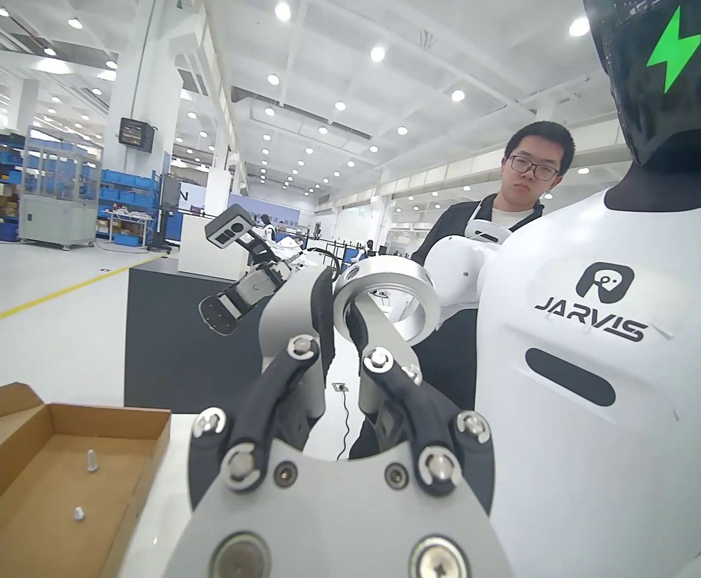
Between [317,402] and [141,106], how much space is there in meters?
6.510

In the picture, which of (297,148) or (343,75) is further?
(297,148)

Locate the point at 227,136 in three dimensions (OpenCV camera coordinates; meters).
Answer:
(-2.966, -4.062, 6.661)

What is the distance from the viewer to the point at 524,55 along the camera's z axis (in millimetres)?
3604

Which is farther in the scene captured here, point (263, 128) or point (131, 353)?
point (263, 128)

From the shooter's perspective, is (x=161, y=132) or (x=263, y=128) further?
(x=263, y=128)

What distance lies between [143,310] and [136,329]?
8.7 cm

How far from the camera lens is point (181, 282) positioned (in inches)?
40.48

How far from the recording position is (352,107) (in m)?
5.856

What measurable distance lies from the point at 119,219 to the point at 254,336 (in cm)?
629.9

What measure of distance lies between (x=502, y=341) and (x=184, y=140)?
8660 millimetres

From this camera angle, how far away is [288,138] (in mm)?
7287

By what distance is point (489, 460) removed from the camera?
0.066m

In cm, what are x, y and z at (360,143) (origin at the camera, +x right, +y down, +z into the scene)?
(54.4, -415.7, 721.0)

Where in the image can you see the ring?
[386,299]

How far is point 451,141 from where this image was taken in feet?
20.102

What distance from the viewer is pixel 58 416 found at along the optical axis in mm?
429

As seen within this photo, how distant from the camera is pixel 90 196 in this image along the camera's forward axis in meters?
4.588
